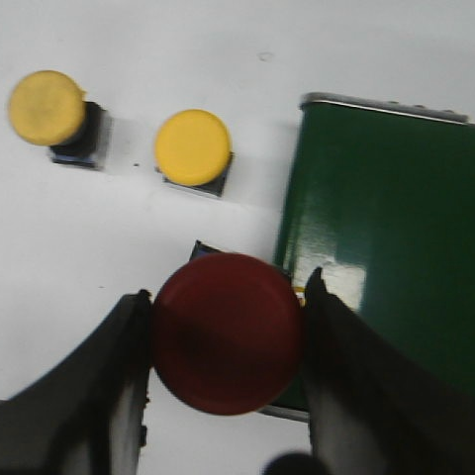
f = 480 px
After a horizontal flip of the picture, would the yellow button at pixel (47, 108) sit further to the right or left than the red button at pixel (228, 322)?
Right

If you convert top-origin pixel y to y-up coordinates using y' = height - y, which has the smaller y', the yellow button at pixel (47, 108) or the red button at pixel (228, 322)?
The red button

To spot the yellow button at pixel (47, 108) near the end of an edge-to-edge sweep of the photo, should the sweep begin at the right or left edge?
Right

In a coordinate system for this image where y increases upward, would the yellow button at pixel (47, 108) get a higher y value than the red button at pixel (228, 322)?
Yes

